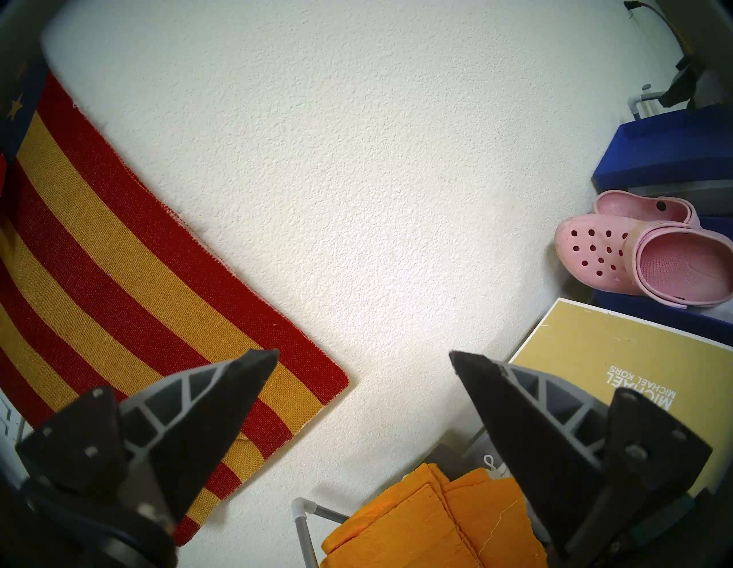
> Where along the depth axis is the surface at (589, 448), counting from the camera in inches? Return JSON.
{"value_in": 2.1}
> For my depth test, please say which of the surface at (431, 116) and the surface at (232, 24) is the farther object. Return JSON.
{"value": "surface at (431, 116)"}
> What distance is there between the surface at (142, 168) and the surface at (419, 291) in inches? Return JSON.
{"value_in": 13.3}
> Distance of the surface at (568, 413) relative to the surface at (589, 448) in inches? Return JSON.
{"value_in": 0.5}
